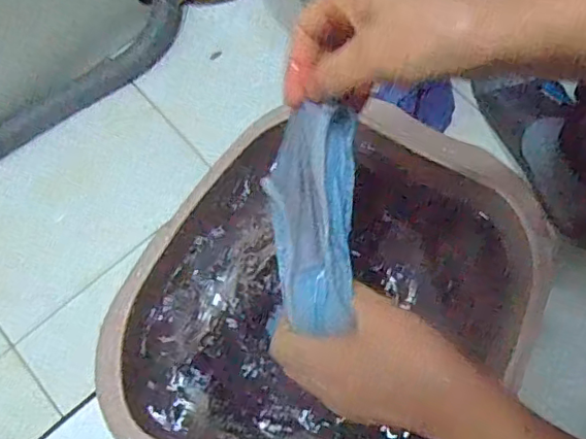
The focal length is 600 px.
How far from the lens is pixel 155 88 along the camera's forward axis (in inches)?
30.41

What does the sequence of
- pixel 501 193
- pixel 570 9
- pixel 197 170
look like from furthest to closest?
pixel 197 170 > pixel 501 193 > pixel 570 9

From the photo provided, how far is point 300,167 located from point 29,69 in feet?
1.615

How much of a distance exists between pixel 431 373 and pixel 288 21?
595 millimetres

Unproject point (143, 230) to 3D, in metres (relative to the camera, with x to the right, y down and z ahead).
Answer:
(-0.179, 0.013, 0.724)

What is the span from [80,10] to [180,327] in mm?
411

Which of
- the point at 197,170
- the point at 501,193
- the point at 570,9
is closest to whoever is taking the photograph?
the point at 570,9

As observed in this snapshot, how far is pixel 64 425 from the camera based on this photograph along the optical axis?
25.83 inches

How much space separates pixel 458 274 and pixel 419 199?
7.5 centimetres

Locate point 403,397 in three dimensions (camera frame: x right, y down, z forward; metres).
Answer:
(0.061, 0.097, 0.323)

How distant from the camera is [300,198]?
36.9cm

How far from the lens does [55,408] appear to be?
0.659 meters

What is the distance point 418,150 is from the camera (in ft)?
1.739

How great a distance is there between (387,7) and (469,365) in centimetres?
19.2

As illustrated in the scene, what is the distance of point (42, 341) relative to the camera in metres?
0.678

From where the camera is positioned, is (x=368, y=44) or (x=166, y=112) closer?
(x=368, y=44)

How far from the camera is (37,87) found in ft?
2.411

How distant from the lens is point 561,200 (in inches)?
25.65

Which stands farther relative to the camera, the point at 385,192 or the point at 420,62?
the point at 385,192

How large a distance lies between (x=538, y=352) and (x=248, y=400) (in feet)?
1.126

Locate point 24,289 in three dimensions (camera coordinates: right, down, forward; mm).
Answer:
(-308, 80, 695)

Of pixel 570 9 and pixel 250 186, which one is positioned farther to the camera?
pixel 250 186

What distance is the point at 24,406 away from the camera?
65.8 centimetres
